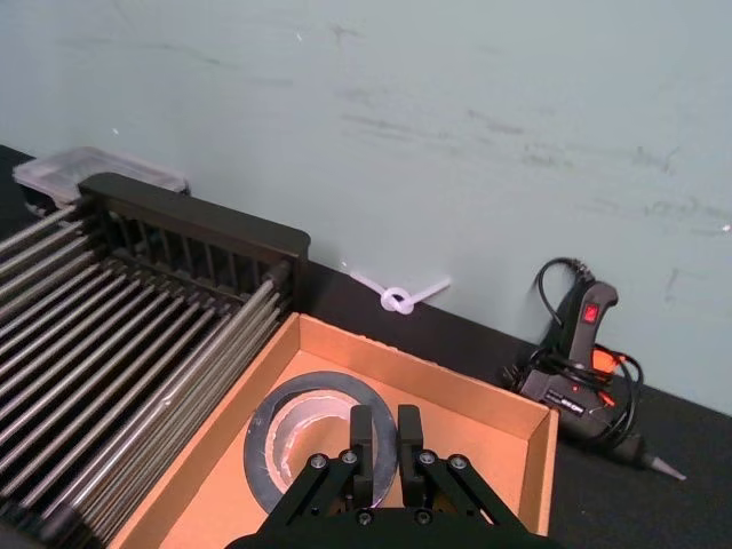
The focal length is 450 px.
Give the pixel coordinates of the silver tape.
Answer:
(315,429)

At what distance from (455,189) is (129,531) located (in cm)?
29.6

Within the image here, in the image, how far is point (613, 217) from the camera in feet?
1.00

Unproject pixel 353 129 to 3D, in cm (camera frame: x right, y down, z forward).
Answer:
(-1.2, -12.0, 35.6)

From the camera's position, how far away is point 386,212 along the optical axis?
1.272ft

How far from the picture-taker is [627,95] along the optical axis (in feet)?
0.86

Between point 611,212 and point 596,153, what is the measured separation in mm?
42

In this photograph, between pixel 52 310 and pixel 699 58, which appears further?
pixel 52 310

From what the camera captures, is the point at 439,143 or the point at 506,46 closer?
the point at 506,46

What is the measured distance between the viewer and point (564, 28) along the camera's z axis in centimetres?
25.6

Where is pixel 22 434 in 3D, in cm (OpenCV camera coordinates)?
(-22.8, 10.1, 29.4)

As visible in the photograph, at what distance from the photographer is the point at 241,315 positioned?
288 millimetres

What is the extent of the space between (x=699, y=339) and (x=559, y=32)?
23.7cm

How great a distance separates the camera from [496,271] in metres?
0.37

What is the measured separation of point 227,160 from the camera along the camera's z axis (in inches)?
17.29

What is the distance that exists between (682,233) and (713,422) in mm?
164

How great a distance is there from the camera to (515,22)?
0.27 m

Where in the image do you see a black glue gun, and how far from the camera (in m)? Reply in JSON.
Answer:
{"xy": [583, 379], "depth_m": 0.308}

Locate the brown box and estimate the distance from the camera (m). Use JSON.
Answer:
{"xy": [458, 388], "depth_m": 0.321}

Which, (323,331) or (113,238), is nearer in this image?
(323,331)
